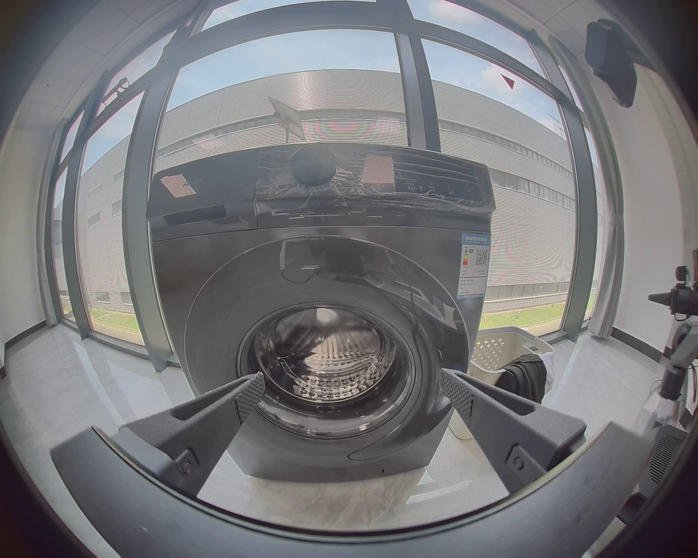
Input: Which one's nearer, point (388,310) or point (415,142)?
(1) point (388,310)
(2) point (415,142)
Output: (1) point (388,310)
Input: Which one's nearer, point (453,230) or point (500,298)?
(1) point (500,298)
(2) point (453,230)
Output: (2) point (453,230)
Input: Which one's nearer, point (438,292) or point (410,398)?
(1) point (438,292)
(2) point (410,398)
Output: (1) point (438,292)
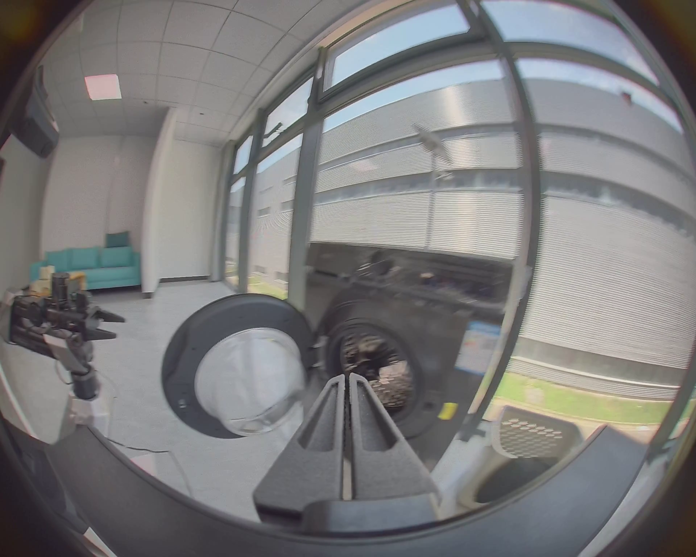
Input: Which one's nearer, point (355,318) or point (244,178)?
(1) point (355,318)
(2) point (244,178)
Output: (1) point (355,318)
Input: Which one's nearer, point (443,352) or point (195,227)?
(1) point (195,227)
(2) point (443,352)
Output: (2) point (443,352)
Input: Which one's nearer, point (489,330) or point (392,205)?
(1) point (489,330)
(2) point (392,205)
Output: (1) point (489,330)
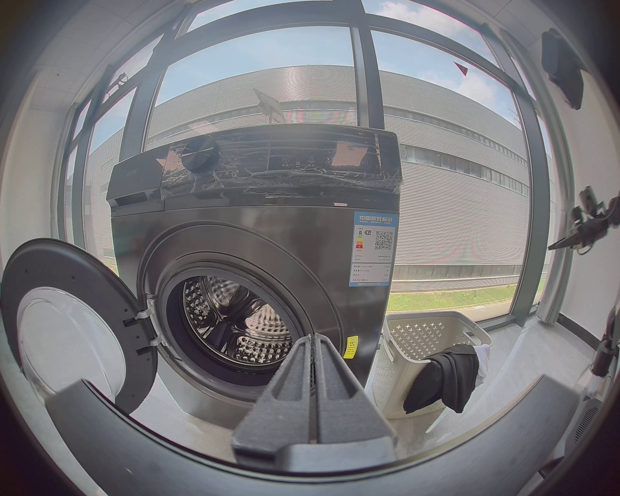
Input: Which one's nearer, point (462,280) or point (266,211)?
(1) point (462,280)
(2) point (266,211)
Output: (2) point (266,211)
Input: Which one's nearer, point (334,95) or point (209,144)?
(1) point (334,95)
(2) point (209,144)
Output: (2) point (209,144)
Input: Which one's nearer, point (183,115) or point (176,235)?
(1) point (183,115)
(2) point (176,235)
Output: (2) point (176,235)
